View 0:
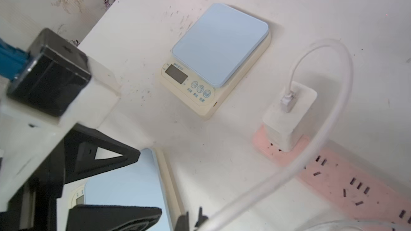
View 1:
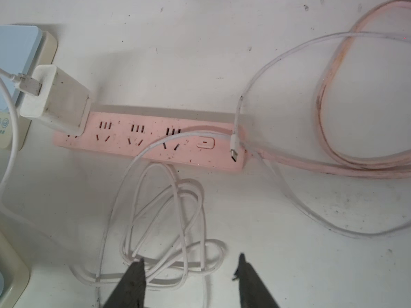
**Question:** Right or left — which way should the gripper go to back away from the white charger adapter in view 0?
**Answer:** left

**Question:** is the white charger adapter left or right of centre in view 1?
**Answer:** left

